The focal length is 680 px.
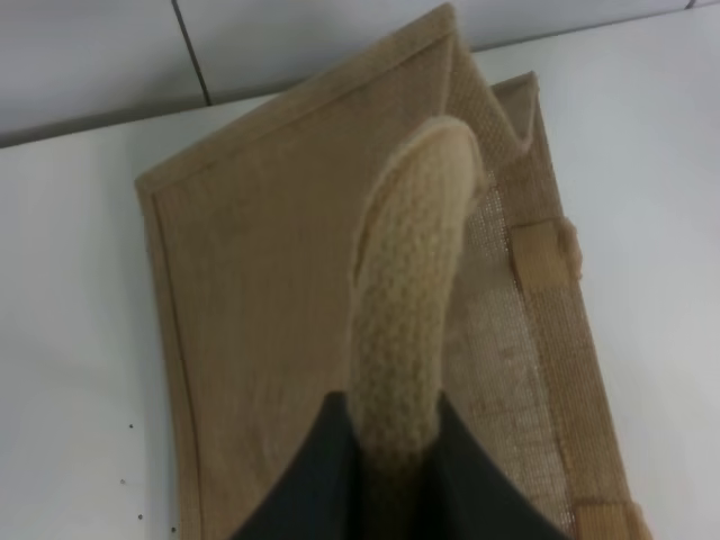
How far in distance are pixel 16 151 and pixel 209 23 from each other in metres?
0.186

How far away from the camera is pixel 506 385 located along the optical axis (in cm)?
43.2

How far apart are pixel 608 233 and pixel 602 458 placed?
0.148 metres

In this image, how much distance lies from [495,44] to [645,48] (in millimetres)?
107

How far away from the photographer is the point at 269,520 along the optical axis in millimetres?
70

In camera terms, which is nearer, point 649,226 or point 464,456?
point 464,456

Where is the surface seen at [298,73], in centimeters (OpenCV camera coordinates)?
(-4.7, -15.0, 53.5)

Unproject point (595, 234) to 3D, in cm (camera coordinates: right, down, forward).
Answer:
(16.1, -2.2, 46.7)

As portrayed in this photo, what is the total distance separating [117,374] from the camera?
0.482 m

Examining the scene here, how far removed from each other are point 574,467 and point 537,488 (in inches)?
1.04

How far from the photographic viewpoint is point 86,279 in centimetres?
49.7

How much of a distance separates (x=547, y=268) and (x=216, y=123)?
0.270m

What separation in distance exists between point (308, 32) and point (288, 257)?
16.7 cm

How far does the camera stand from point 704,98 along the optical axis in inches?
19.41

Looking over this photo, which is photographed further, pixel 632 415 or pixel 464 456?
pixel 632 415

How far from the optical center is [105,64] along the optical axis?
484 millimetres

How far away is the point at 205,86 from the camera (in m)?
0.529

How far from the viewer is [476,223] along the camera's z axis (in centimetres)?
46.1

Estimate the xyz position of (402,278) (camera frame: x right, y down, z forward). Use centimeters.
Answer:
(0.6, 0.2, 8.8)

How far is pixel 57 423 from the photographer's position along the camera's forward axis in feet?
1.558
